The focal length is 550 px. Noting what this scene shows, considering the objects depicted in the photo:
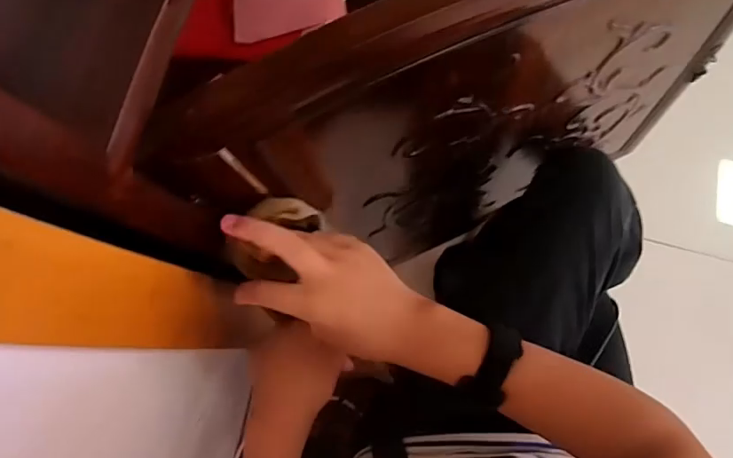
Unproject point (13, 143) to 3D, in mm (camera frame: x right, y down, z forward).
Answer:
(-156, -40, 203)

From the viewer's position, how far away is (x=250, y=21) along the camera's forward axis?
705 millimetres

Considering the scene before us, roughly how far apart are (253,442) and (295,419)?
0.043 metres

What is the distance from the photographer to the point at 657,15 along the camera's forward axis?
0.435 metres

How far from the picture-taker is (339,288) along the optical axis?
0.370 m

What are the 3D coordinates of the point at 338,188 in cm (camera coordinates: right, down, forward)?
(-3.1, -4.4, 59.2)

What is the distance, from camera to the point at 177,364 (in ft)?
1.375

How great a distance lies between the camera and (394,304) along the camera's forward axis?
0.382 meters

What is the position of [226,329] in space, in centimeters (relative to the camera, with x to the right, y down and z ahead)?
(-12.8, 9.1, 48.3)

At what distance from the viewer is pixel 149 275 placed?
354 millimetres

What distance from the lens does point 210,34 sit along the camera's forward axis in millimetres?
758

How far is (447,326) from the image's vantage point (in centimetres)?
38.0

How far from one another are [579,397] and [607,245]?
22.6 cm

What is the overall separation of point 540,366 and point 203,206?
0.887ft

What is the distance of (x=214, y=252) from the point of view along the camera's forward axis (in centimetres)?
43.0
